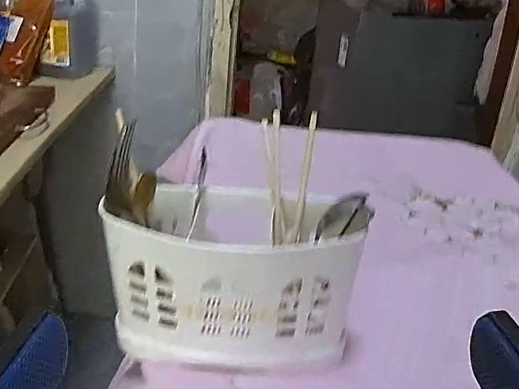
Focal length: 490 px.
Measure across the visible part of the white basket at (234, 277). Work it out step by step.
True span ≈ 17.3 cm
Edge pixels: (111, 271), (352, 286)
Span in pixels = √((352 - 111)² + (286 - 271)²) = 241 px
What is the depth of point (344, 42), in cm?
143.8
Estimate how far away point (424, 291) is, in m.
0.466
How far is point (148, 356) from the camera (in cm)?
35.9
